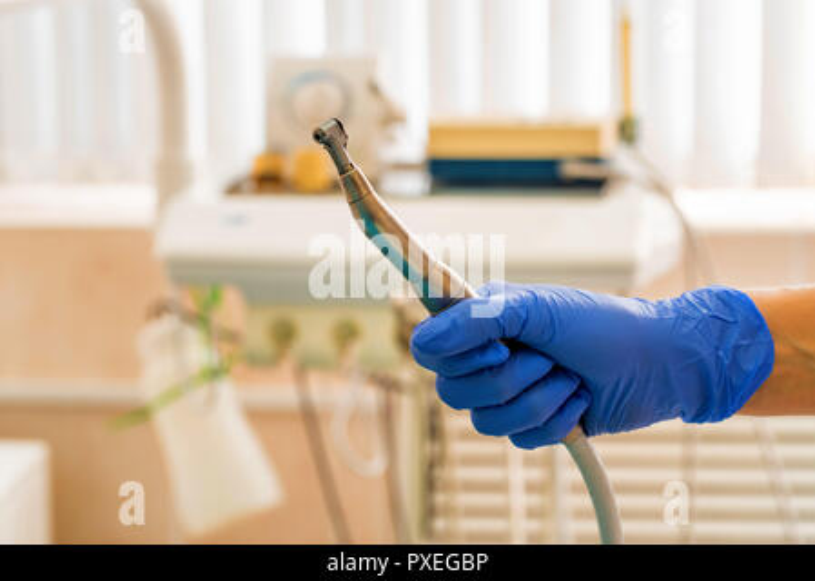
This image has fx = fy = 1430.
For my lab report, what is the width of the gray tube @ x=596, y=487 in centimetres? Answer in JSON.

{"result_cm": 1.2}

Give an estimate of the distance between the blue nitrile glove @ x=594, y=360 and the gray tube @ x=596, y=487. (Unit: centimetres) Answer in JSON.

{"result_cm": 9.4}

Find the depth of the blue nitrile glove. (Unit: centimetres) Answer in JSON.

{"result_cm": 76.2}

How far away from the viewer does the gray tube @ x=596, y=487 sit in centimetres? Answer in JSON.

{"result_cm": 68.8}

